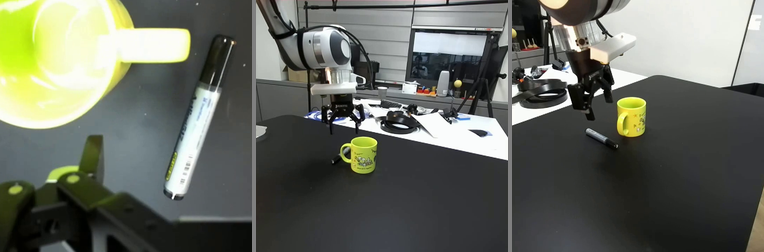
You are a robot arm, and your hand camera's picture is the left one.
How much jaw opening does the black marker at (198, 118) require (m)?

0.018 m

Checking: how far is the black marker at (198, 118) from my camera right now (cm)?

23.5 cm

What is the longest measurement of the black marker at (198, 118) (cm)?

12.8 cm

